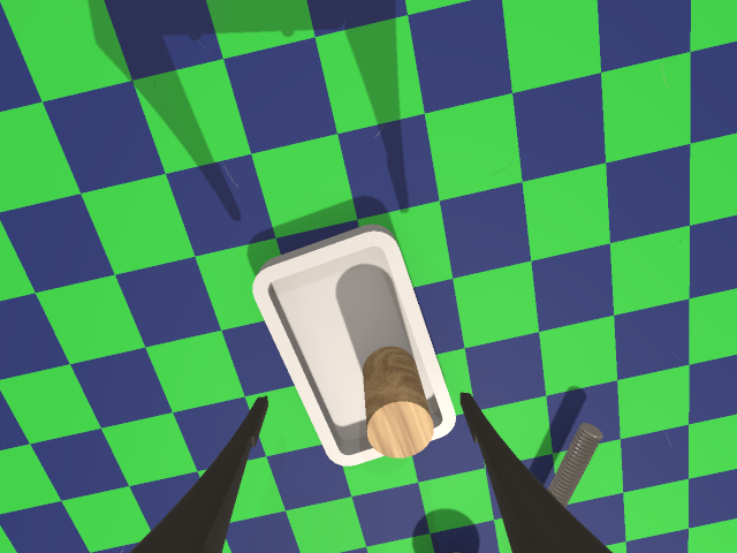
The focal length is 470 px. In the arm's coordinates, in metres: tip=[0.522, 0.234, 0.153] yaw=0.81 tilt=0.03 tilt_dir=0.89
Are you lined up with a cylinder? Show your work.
Cylinder: at (395, 403)
Where the gripper would land: (359, 329)
Error right in the image ~ 0.012 m
Error up in the image ~ -0.010 m
Image right, in the arm's axes = (cos(yaw), sin(yaw)) = (cos(0.81), sin(0.81)) = (0.689, 0.724)
Image up, in the arm's axes = (-sin(yaw), cos(yaw)) = (-0.724, 0.689)
Move = error right * image right + error up * image up = 0.012 * (0.689, 0.724) + (-0.010) * (-0.724, 0.689) = (0.016, 0.002) m
New position = tip + move = (0.522, 0.234) + (0.016, 0.002) = (0.538, 0.236) m
Length of the move = sqrt(0.016**2 + 0.002**2) = 0.016 m
Lined up (within 0.02 m)? 0.016 < 0.02, so yes
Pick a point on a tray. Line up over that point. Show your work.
Tray: at (346, 331)
Where the gripper would land: (359, 329)
Error right in the image ~ -0.006 m
Error up in the image ~ -0.001 m
Image right, in the arm's axes = (cos(yaw), sin(yaw)) = (cos(0.81), sin(0.81)) = (0.689, 0.724)
Image up, in the arm's axes = (-sin(yaw), cos(yaw)) = (-0.724, 0.689)
Move = error right * image right + error up * image up = -0.006 * (0.689, 0.724) + (-0.001) * (-0.724, 0.689) = (-0.003, -0.005) m
New position = tip + move = (0.522, 0.234) + (-0.003, -0.005) = (0.519, 0.229) m
Length of the move = sqrt((-0.003)**2 + (-0.005)**2) = 0.006 m
Lined up before the move (within 0.02 m)? 0.006 < 0.02, so yes
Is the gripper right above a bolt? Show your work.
Bolt: at (575, 462)
Where the gripper would land: (359, 329)
Error right in the image ~ 0.111 m
Error up in the image ~ -0.071 m
Image right, in the arm's axes = (cos(yaw), sin(yaw)) = (cos(0.81), sin(0.81)) = (0.689, 0.724)
Image up, in the arm's axes = (-sin(yaw), cos(yaw)) = (-0.724, 0.689)
Move = error right * image right + error up * image up = 0.111 * (0.689, 0.724) + (-0.071) * (-0.724, 0.689) = (0.128, 0.031) m
New position = tip + move = (0.522, 0.234) + (0.128, 0.031) = (0.650, 0.265) m
Length of the move = sqrt(0.128**2 + 0.031**2) = 0.132 m
Lined up (within 0.02 m)? 0.132 >= 0.02, so no
